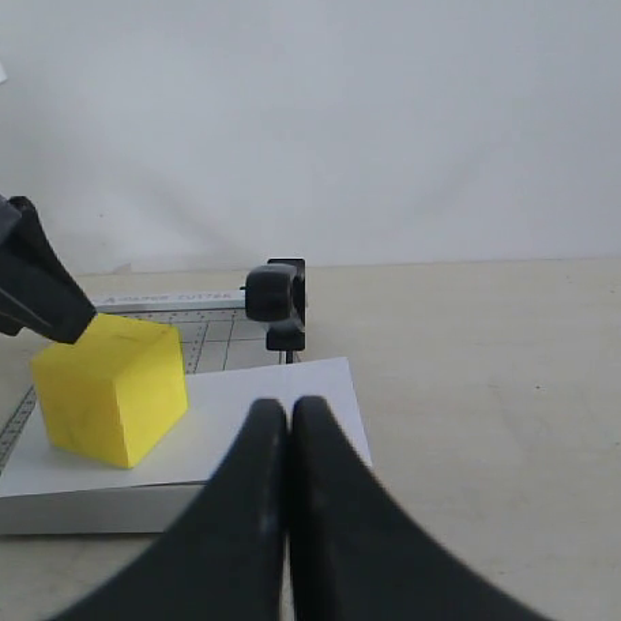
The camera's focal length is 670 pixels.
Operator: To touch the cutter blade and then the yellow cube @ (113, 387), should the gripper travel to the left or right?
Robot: left
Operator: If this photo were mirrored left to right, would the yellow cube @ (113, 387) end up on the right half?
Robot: yes
